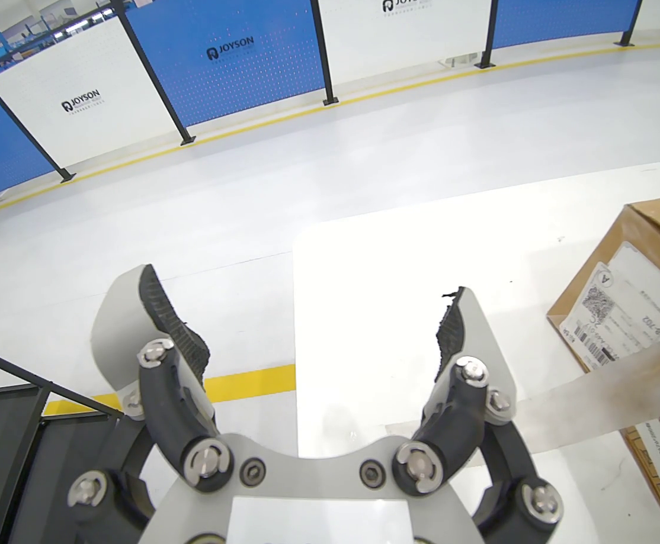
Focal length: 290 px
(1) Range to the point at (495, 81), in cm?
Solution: 236 cm
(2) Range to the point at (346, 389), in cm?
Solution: 35 cm
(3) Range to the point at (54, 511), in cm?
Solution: 72 cm
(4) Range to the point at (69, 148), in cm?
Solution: 245 cm
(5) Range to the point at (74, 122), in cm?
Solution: 232 cm
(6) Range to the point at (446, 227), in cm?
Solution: 49 cm
